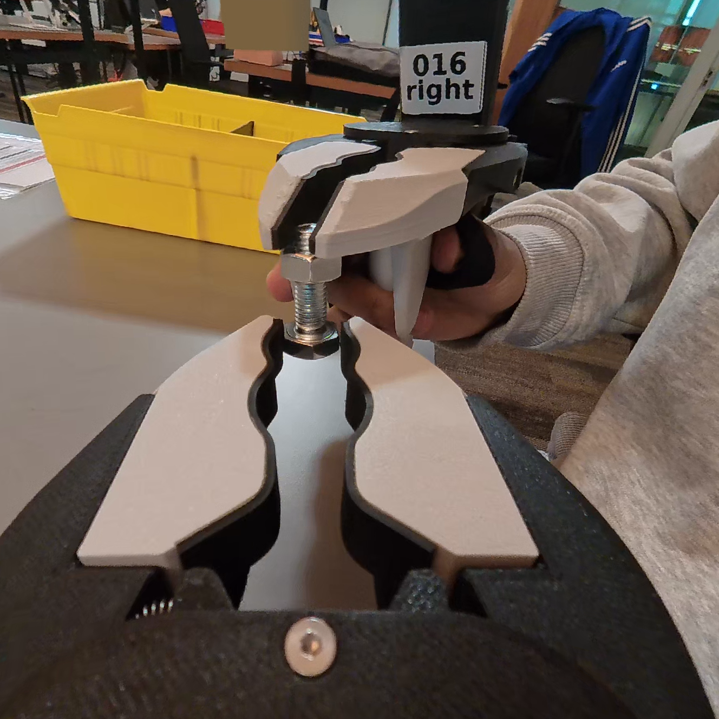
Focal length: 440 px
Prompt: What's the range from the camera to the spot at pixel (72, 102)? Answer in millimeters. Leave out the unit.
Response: 377

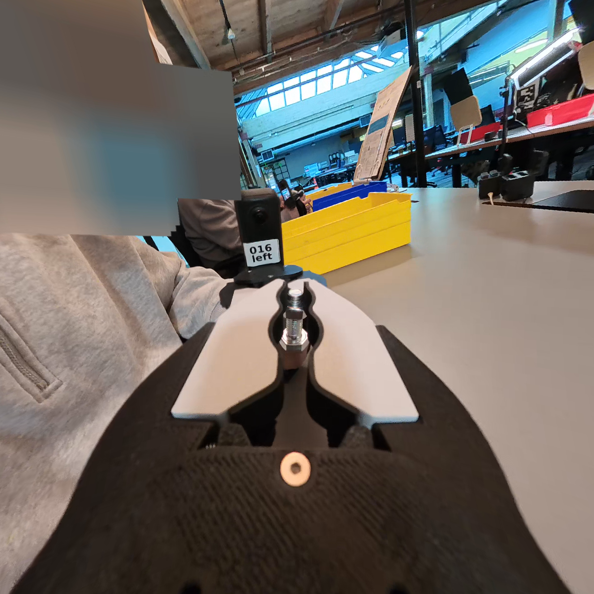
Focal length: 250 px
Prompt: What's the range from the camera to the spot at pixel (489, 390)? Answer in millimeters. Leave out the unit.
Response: 206

